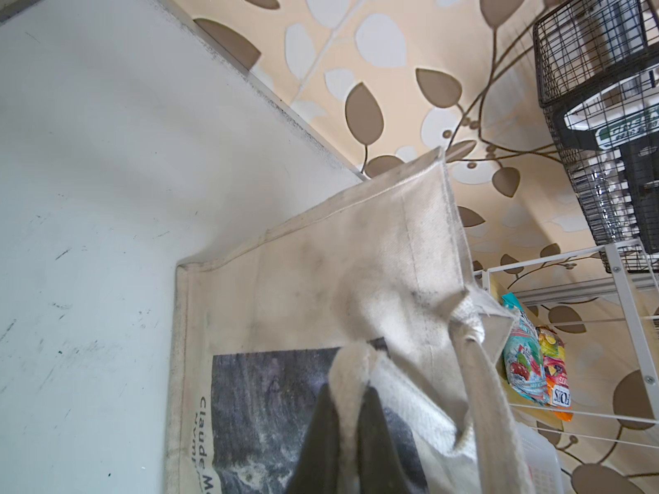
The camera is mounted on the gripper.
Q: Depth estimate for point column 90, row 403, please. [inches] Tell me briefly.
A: Around 10.4 in.
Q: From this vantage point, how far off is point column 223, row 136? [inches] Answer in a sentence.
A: The camera is 16.3 in from point column 223, row 136.
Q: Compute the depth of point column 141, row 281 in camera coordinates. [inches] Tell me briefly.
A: Estimated at 12.2 in.
